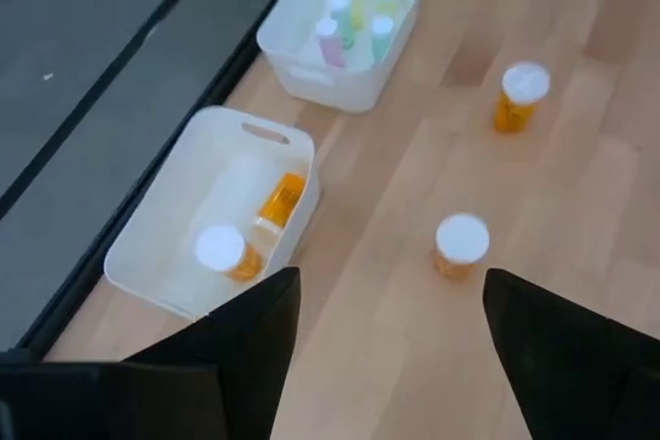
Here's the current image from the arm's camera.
Operator: So if I just push forward from here, do I pass within 50 millimetres of the white cap at [462, 232]? Return a boolean.
Robot: false
Operator: After a 400 millimetres push forward along its pointing axis, is the end effector still shy of the white cap at [462, 232]? Return a boolean.
Robot: false
Operator: Ignoring left-right and up-down, how far ahead of the fingers along the approach axis is the translucent orange cylindrical medicine bottle at [527, 77]?
Robot: About 329 millimetres along the axis.
Operator: Which way must you shift to be aligned with the translucent orange cylindrical medicine bottle at [527, 77]: left or right?
Robot: For the translucent orange cylindrical medicine bottle at [527, 77], it's right.
Operator: To center the gripper's aim on the translucent orange cylindrical medicine bottle at [527, 77], which vertical direction in the camera picture?
Robot: It has to go up to point at the translucent orange cylindrical medicine bottle at [527, 77].
